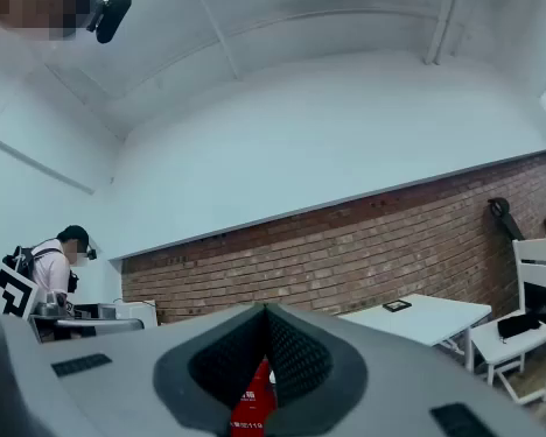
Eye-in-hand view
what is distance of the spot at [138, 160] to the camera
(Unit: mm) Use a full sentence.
The spot at [138, 160] is at a depth of 1622 millimetres.
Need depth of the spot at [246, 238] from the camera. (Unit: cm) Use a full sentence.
From the lens, the spot at [246, 238] is about 121.7 centimetres away.
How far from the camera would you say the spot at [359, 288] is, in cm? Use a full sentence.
The spot at [359, 288] appears at a camera distance of 95.5 centimetres.
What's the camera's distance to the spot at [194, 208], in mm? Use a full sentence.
The camera sees the spot at [194, 208] at a depth of 1226 millimetres.
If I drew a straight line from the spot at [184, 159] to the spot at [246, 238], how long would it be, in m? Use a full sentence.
The spot at [184, 159] and the spot at [246, 238] sit about 0.916 metres from each other.
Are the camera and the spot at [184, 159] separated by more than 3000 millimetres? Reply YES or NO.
NO
